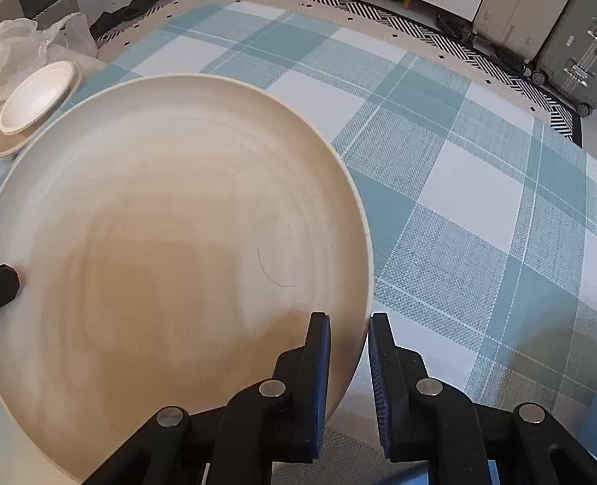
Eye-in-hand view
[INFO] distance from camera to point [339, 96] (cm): 27.5
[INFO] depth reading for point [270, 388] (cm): 7.7
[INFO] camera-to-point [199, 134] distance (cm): 17.6
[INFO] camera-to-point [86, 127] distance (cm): 16.4
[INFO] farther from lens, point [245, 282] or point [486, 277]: point [486, 277]
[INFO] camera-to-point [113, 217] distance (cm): 17.0
